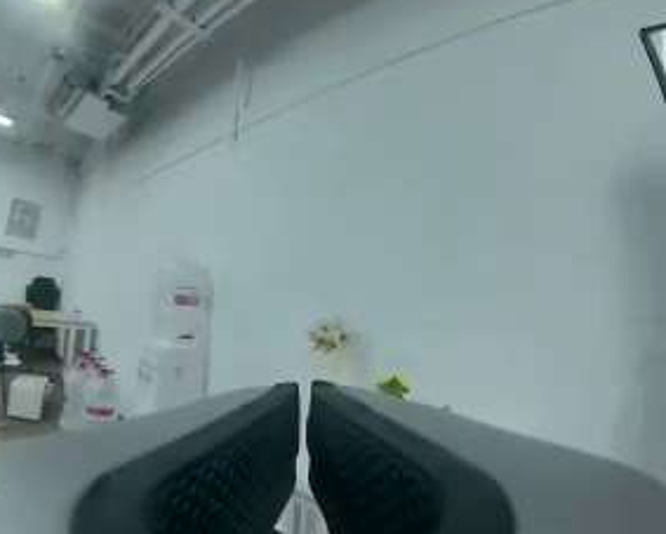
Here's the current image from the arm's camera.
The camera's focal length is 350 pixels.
Input: quick q: pixel [201, 231] under 1.3 meters from the cam? True or false?
Output: False
Input: quick q: pixel [627, 238] under 0.4 meters from the cam? True or false?
Output: False
Input: quick q: pixel [278, 1] under 0.87 meters from the cam? True or false?
Output: False
